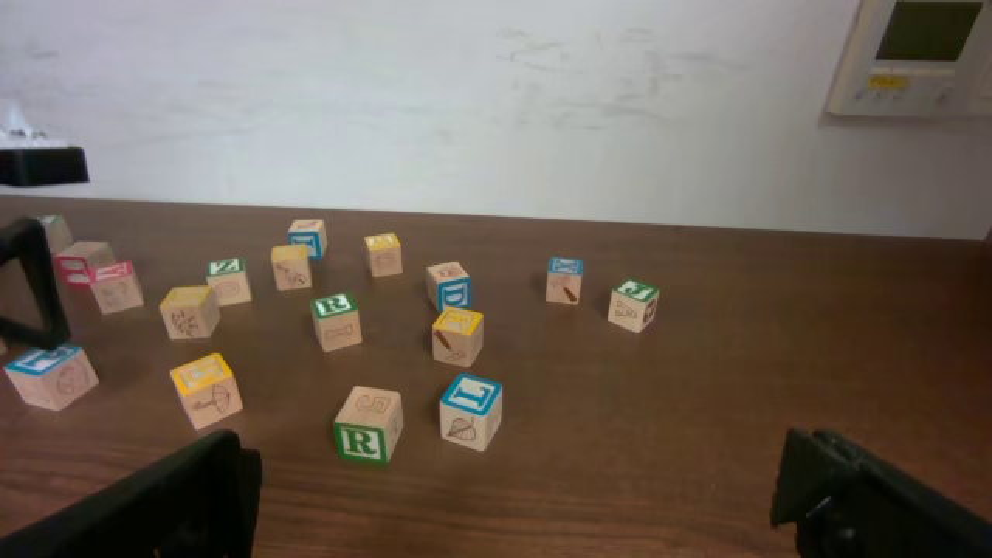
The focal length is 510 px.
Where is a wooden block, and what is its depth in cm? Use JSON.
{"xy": [205, 382], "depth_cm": 31.1}
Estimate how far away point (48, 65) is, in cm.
56.8
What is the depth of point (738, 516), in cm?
27.4
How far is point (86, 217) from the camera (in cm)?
59.5
